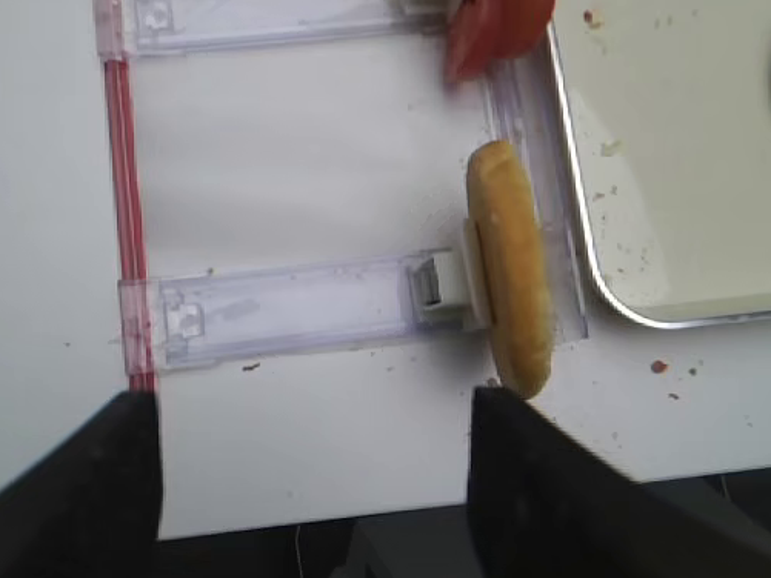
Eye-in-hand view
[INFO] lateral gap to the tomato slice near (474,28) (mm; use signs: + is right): +64
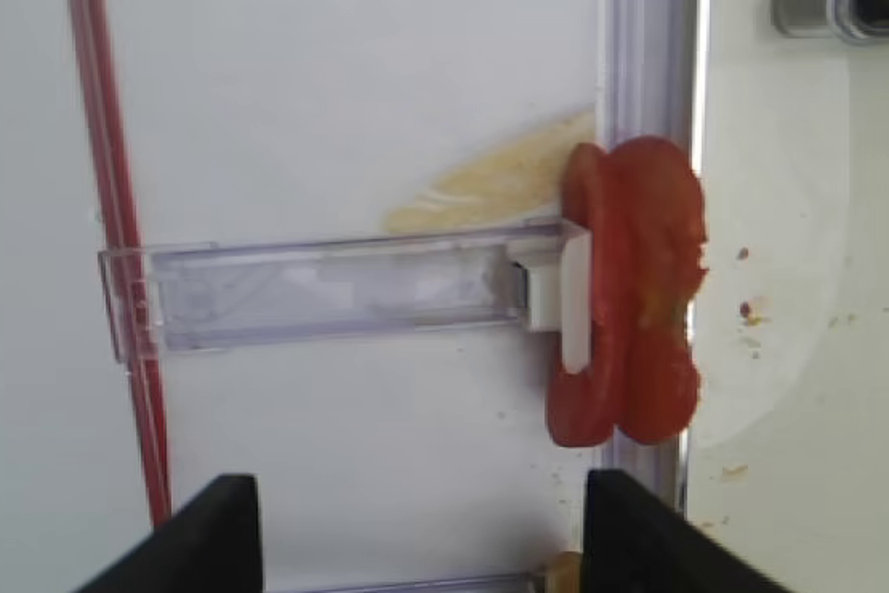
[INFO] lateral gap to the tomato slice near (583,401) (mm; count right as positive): +51
